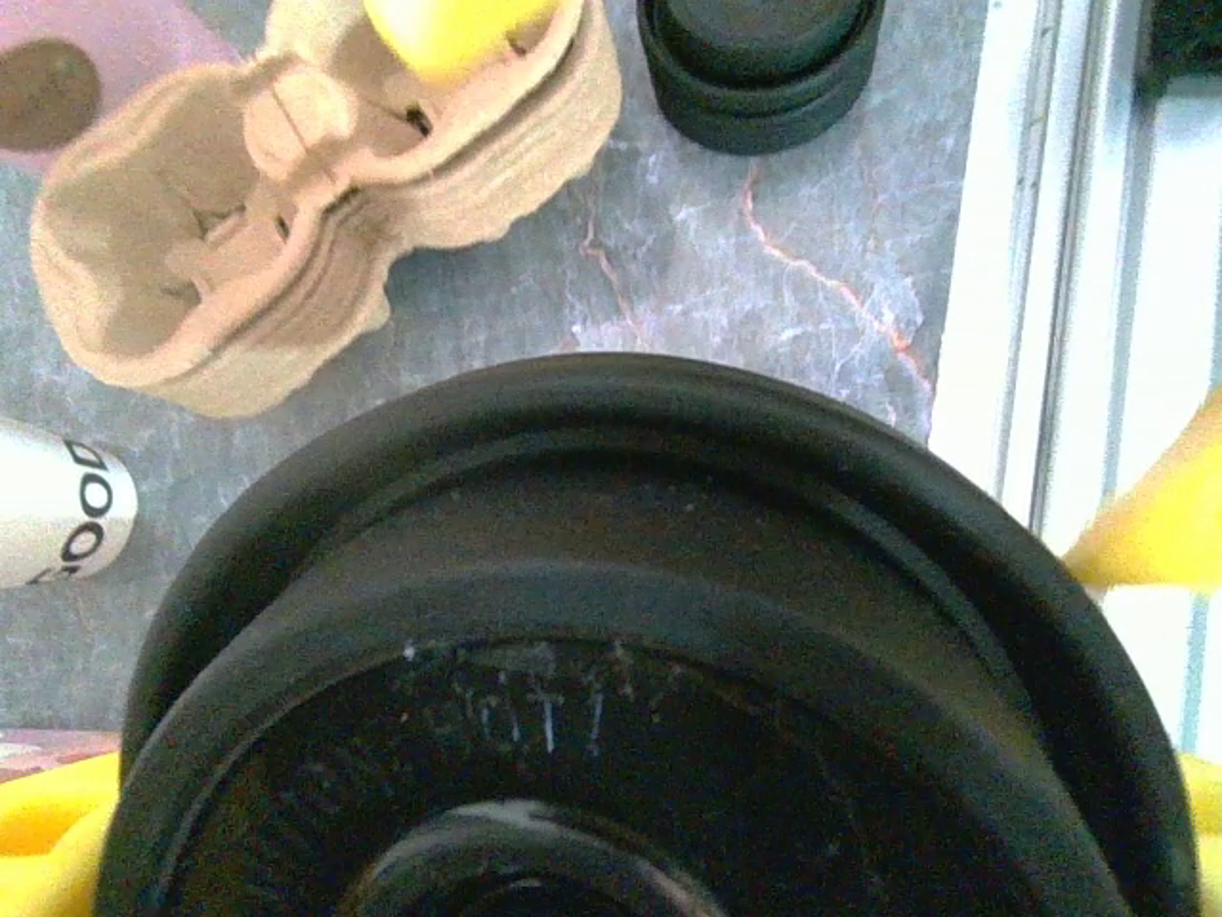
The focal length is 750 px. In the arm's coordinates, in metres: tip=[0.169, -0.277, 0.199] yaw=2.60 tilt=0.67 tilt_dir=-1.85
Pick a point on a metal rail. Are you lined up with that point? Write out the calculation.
Metal rail: at (1070, 287)
Going straight down, the gripper lands at: (611, 738)
Gap right in the picture ≈ 0.129 m
Gap up in the picture ≈ 0.125 m
Picture right, in the arm's axes = (cos(yaw), sin(yaw)) = (cos(2.60), sin(2.60)) = (-0.857, 0.516)
Picture up, in the arm's axes = (-sin(yaw), cos(yaw)) = (-0.516, -0.857)
Move = gap right · picture right + gap up · picture up = 0.129 · (-0.857, 0.516) + 0.125 · (-0.516, -0.857) = (-0.175, -0.041) m
Goal = tip + move = (0.169, -0.277) + (-0.175, -0.041) = (-0.006, -0.318) m
Distance to move = √((-0.175)² + (-0.041)²) = 0.180 m
Lined up (within 0.02 m)? 0.180 ≥ 0.02, so no
